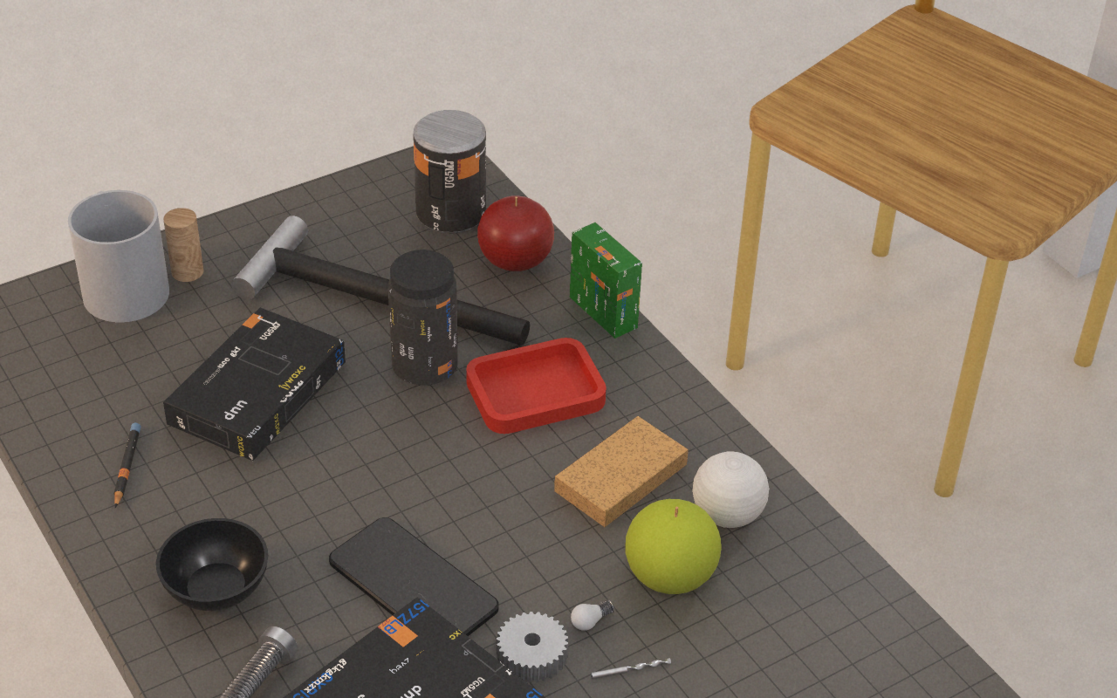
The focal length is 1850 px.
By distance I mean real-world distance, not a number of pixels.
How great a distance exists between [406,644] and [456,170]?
0.590m

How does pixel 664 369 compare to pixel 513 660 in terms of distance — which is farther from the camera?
pixel 664 369

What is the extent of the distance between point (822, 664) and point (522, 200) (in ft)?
1.934

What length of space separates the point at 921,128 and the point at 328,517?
1194 mm

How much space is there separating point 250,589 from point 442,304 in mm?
327

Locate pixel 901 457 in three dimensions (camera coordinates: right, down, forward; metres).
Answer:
(0.497, 0.157, 2.682)

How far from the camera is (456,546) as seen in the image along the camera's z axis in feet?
5.293

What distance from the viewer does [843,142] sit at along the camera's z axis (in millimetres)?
2470

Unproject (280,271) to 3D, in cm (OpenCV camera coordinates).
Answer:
(-28.0, -7.8, 187.0)

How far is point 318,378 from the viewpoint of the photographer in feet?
5.720

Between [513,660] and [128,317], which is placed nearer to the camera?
[513,660]

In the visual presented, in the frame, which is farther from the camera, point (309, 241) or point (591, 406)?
point (309, 241)

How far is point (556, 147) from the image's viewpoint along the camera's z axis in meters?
3.227

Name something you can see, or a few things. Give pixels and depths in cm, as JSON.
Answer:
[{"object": "box", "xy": [620, 470], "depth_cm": 165.7}]

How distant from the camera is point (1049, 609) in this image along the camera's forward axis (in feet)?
8.126

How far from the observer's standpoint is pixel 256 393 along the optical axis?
5.598ft

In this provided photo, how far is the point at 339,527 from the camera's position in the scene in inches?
64.04

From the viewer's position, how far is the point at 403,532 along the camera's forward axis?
1.613 m
